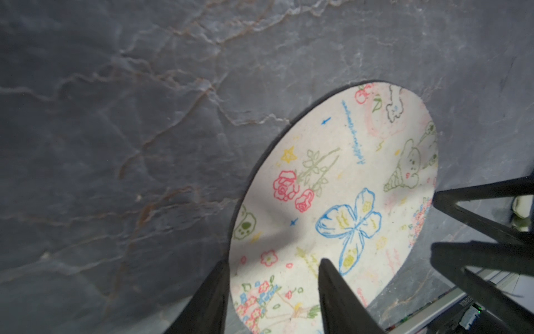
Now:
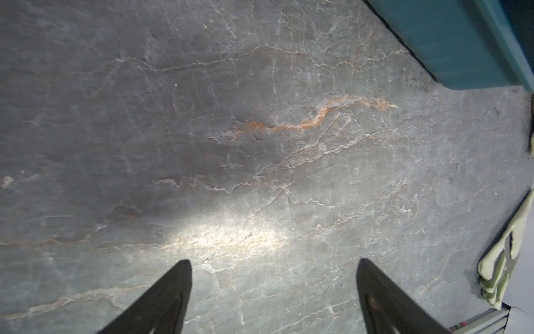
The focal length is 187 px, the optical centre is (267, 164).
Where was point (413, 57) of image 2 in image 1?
out of view
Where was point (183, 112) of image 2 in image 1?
out of view
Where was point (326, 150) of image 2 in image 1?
[294, 6]
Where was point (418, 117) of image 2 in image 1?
out of view
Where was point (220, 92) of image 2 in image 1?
out of view
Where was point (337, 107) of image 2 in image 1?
out of view
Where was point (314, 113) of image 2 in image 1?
out of view
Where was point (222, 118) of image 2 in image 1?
out of view
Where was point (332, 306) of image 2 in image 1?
hidden
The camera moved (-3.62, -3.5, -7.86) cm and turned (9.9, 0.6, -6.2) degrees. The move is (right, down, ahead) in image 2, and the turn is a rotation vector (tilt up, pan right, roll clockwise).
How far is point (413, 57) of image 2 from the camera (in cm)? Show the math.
Match in image 1: out of view, so can't triangulate
Depth ≈ 19.7 cm
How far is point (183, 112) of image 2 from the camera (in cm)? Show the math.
Match in image 1: out of view, so can't triangulate
Depth ≈ 11.9 cm
